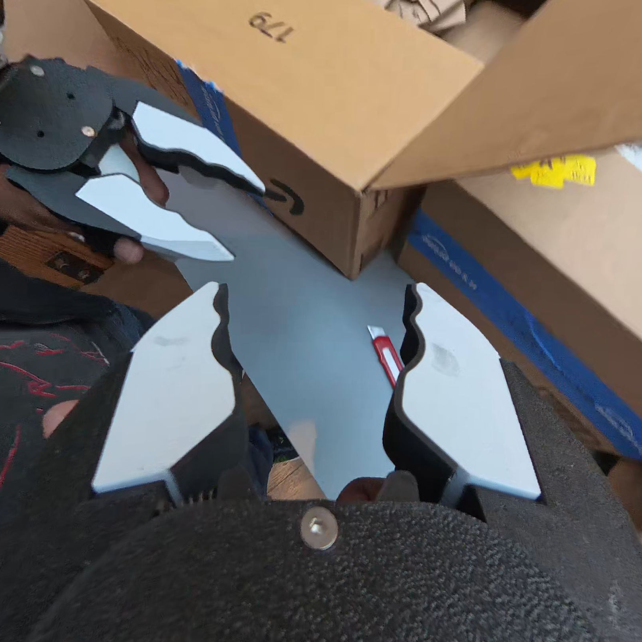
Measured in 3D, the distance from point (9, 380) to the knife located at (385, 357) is 0.377 m.
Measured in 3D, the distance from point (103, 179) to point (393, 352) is 0.358 m.
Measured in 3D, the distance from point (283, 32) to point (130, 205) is 0.263 m.
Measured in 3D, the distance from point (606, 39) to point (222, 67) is 0.299 m.
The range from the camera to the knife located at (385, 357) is 0.431 m.
